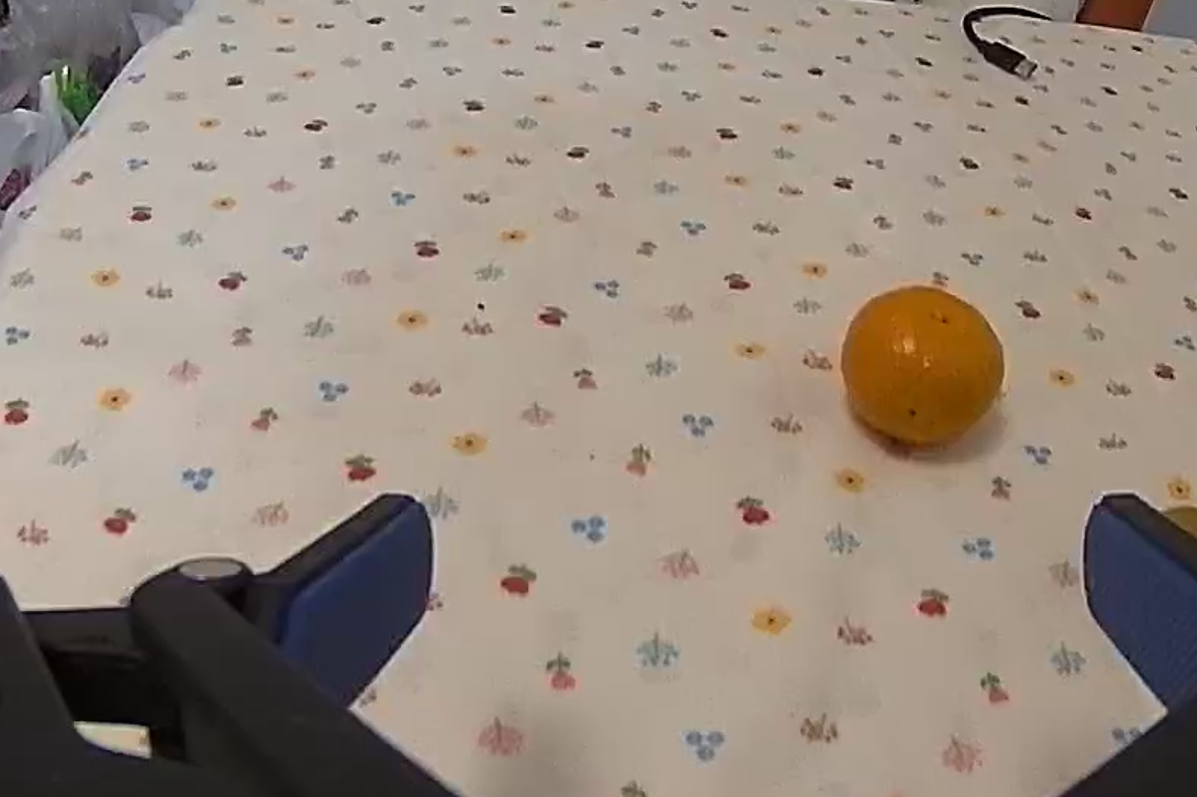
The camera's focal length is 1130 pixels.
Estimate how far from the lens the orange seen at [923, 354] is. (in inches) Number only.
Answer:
10.3
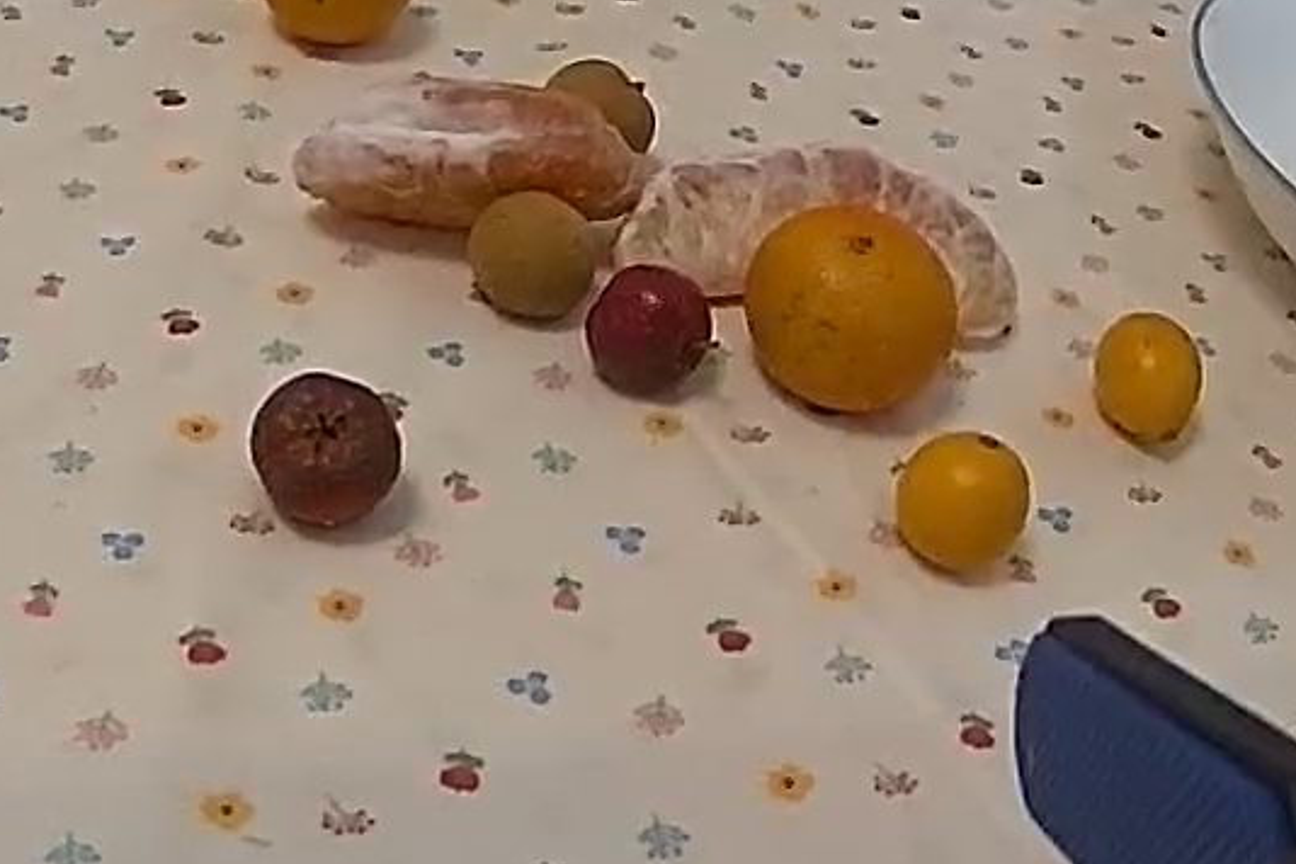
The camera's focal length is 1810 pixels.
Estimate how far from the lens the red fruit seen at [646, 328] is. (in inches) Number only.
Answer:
13.5
